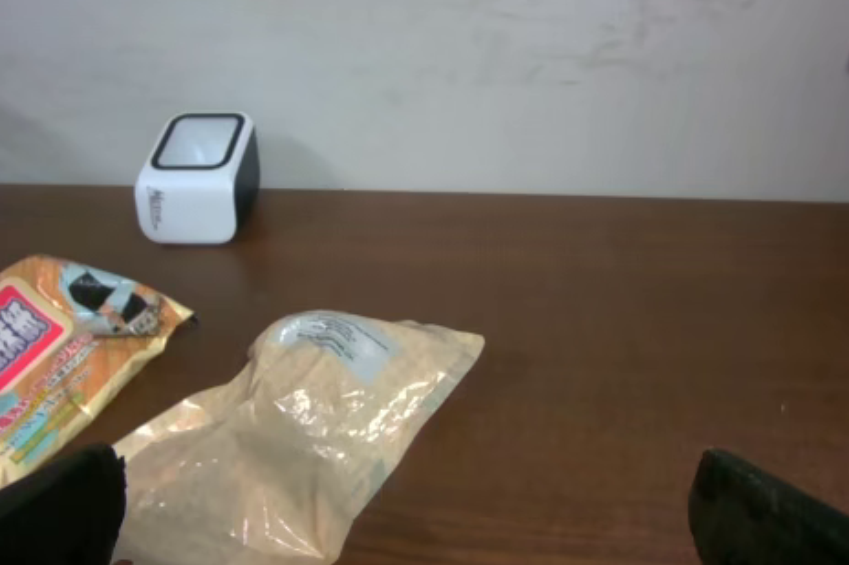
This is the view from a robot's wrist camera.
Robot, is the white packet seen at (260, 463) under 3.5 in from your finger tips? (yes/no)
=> No
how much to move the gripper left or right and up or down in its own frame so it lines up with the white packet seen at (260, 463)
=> 2.8 in to the left and 5.4 in down
